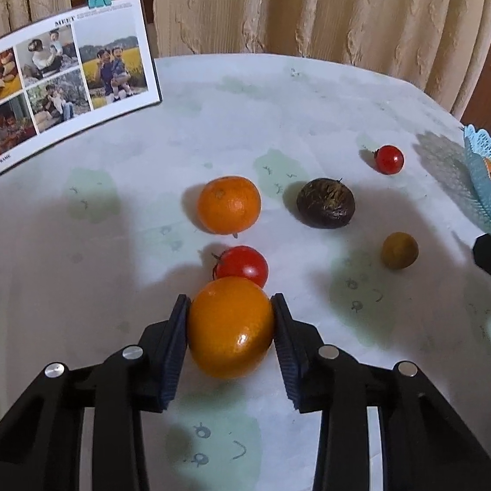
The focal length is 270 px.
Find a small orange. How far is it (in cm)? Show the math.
Position in the image: (229, 205)
Edge pixels: (197, 205), (261, 205)
Size in pixels = 261 − 197 = 64 px
Physical size ≈ 3.8 cm
Depth = focal length × physical size / size in pixels = 270 × 3.8 / 64 = 16.0 cm
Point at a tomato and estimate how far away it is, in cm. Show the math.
Position in the image: (239, 261)
Edge pixels: (217, 260), (268, 269)
Size in pixels = √((268 − 217)² + (269 − 260)²) = 52 px
Physical size ≈ 2.7 cm
Depth = focal length × physical size / size in pixels = 270 × 2.7 / 52 = 14.0 cm
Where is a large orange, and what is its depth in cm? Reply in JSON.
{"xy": [232, 319], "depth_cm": 9.6}
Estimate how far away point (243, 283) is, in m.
0.11
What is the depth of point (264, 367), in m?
0.12
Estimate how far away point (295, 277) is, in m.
0.16
